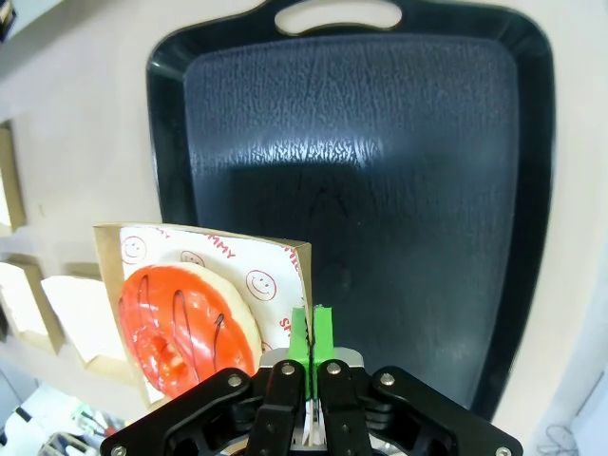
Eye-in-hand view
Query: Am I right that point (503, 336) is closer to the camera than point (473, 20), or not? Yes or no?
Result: no
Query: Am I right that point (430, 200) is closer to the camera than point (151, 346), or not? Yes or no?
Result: no
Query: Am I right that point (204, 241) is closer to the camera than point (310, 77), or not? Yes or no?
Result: yes
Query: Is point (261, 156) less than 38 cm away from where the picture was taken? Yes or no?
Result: yes
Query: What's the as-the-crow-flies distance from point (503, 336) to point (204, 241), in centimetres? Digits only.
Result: 24.1
